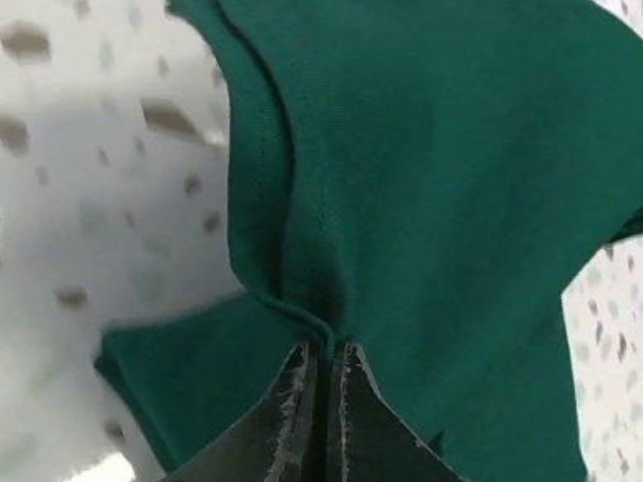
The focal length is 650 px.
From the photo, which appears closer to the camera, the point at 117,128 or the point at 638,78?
the point at 638,78

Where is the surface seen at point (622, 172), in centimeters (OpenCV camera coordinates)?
(10.8, -2.5, 22.4)

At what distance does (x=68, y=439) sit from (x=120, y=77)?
6.18 inches

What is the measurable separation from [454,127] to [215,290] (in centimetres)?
16.0

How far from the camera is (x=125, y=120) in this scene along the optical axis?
295mm

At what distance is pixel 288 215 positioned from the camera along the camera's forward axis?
153 mm

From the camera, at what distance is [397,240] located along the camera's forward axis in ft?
0.584

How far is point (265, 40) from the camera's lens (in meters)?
0.156

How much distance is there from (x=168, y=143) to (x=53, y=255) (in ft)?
0.235

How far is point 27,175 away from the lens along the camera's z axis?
271 mm

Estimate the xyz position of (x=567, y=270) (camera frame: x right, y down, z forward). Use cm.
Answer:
(8.2, 1.0, 21.1)

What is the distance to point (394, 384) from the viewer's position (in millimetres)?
180

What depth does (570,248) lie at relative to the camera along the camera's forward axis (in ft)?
0.693

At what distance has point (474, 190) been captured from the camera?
0.647 feet

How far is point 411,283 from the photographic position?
0.181m

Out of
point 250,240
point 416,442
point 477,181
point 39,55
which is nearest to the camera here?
point 416,442

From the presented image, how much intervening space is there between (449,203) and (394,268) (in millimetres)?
30

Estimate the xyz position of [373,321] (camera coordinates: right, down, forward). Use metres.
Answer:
(0.014, 0.021, 0.171)

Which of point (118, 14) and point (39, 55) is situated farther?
point (118, 14)

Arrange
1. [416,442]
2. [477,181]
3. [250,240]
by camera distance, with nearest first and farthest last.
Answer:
[416,442] → [250,240] → [477,181]

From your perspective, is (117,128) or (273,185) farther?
(117,128)

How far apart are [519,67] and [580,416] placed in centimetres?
33.6

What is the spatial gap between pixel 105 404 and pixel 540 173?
20.0 cm
